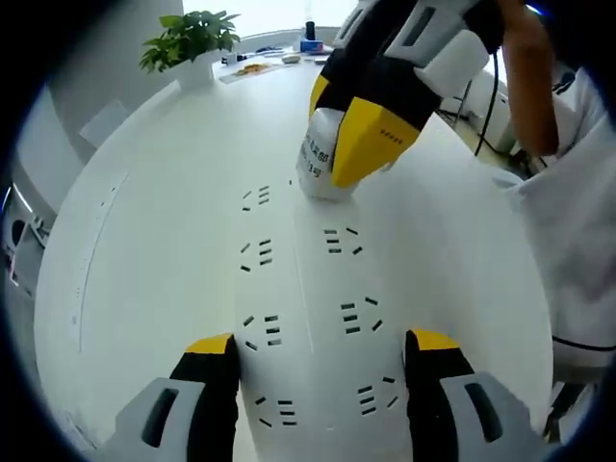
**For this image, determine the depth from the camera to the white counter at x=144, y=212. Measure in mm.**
175mm.

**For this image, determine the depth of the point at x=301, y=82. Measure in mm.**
354mm.

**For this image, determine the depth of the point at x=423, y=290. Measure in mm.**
130mm.

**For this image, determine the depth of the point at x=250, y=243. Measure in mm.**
120mm.

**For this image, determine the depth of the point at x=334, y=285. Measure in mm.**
103mm.

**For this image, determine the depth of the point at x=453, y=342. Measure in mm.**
73mm.

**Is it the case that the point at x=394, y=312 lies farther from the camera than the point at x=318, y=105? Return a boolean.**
True

